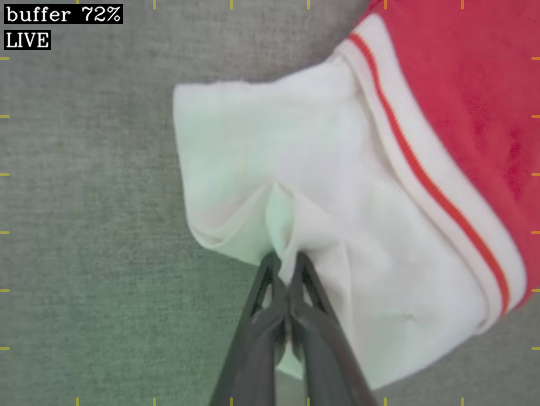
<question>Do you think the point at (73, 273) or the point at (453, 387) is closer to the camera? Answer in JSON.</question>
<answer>{"answer": "point at (73, 273)"}</answer>
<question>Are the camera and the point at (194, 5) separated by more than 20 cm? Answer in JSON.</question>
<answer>{"answer": false}</answer>
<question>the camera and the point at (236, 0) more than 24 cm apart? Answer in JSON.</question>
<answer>{"answer": false}</answer>
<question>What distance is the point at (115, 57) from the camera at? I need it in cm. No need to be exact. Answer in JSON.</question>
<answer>{"answer_cm": 10}</answer>
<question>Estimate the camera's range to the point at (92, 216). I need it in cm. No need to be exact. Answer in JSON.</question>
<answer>{"answer_cm": 10}</answer>
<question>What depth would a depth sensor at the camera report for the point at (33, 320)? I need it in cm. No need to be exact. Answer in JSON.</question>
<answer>{"answer_cm": 10}</answer>
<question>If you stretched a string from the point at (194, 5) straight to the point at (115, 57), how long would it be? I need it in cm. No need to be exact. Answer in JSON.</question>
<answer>{"answer_cm": 3}</answer>
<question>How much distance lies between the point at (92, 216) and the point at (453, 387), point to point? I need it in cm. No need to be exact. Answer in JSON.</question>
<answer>{"answer_cm": 16}</answer>
